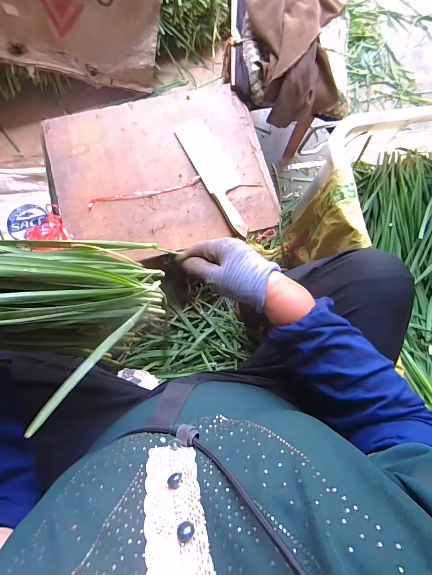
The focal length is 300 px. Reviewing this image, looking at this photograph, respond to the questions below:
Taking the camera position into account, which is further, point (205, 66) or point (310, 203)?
point (205, 66)

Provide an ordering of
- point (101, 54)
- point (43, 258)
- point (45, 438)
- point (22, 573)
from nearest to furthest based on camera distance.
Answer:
1. point (22, 573)
2. point (43, 258)
3. point (45, 438)
4. point (101, 54)

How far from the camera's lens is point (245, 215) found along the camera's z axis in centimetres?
64.3

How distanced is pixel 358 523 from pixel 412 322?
59.7 centimetres

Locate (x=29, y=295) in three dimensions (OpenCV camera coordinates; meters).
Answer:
(-0.162, 0.007, 0.265)

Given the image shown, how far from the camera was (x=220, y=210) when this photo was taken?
63.3 centimetres

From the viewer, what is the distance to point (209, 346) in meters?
0.72

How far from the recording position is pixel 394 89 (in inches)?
40.79

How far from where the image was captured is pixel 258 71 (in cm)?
65.6

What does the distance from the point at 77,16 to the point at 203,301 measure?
79.1cm

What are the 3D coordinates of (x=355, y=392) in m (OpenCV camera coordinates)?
(0.152, 0.114, 0.331)

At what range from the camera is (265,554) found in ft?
0.60

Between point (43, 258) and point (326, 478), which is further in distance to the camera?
point (43, 258)

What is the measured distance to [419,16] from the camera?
3.621 ft

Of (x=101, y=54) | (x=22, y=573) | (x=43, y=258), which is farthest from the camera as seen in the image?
(x=101, y=54)

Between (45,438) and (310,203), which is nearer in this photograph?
(45,438)

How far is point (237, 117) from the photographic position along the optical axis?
2.216 feet

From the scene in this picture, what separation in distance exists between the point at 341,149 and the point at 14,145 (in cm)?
90.4

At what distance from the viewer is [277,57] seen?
0.64 m

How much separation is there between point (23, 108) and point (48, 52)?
0.17m

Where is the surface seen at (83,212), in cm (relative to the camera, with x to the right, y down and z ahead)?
(-27.3, -15.5, 62.4)

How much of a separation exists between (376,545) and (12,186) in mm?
1051

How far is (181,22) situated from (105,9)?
23.5 centimetres
